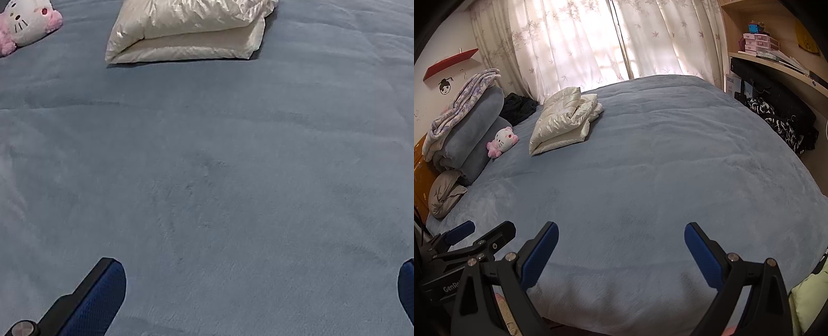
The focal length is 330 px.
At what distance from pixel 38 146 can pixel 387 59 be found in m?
0.599

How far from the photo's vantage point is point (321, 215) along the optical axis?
12.29 inches

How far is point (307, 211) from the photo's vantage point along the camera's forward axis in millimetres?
318

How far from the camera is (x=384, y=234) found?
0.286 metres

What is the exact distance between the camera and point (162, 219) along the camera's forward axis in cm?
33.5

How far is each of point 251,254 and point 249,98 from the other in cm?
23.6

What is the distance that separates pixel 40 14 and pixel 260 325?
843 mm

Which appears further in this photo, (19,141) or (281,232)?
(19,141)

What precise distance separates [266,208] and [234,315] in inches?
4.59

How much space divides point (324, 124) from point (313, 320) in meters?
0.249

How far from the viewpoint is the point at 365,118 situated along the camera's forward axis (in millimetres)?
396

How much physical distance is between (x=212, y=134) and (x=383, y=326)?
0.293 metres

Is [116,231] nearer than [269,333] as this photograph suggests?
No

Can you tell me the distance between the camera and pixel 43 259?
0.317m

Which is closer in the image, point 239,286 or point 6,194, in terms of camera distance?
point 239,286

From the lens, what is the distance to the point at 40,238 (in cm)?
33.8

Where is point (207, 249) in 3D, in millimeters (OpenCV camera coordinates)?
(0, 78, 305)

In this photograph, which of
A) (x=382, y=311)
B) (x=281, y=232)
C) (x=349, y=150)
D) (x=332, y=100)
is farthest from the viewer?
(x=332, y=100)

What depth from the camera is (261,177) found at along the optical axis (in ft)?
1.159

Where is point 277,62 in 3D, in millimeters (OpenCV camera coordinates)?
(112, -173, 503)

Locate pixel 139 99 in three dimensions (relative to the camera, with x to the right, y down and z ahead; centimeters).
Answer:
(-10.4, -10.3, 48.0)

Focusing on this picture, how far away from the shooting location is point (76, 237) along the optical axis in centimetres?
33.2

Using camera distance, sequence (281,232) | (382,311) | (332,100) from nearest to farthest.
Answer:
(382,311) → (281,232) → (332,100)
